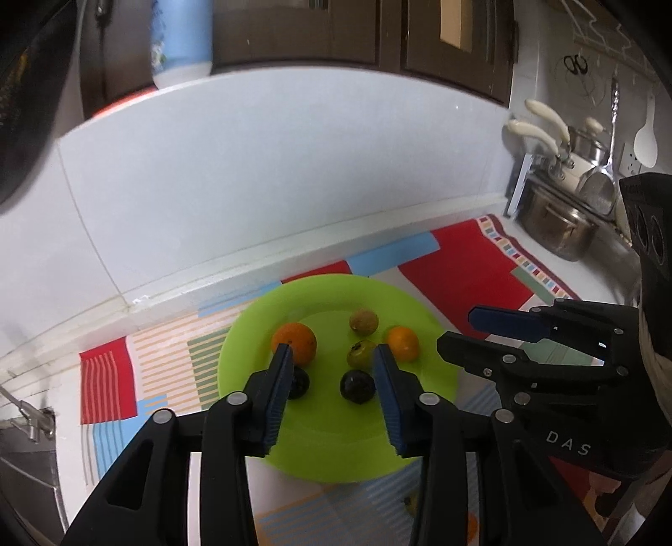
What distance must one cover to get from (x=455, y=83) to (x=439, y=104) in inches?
5.67

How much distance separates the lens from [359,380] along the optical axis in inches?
7.72

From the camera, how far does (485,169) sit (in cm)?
38.9

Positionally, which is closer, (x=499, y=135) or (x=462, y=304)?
(x=462, y=304)

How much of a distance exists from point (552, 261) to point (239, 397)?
1.865ft

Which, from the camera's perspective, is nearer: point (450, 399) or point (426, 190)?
point (450, 399)

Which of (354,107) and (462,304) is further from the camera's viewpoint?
(462,304)

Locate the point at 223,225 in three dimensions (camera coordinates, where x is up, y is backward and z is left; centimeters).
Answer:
(6.1, -24.3, 11.3)

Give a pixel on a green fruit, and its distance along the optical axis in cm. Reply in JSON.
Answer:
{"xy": [360, 352], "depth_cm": 21.8}

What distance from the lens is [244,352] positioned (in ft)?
0.750

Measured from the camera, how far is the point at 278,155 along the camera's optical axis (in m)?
0.225

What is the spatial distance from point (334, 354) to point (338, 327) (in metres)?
0.031

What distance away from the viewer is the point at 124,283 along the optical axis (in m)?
0.215

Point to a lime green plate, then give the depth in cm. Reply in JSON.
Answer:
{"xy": [336, 453], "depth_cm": 16.8}

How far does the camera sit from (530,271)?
351mm

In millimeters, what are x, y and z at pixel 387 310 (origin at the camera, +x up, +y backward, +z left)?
(-27, -273, -59)

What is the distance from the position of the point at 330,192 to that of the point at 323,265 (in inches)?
3.53

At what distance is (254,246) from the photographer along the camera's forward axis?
0.279 metres

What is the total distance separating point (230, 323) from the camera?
0.263 meters

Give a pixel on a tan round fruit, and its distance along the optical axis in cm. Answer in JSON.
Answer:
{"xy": [364, 321], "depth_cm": 24.7}
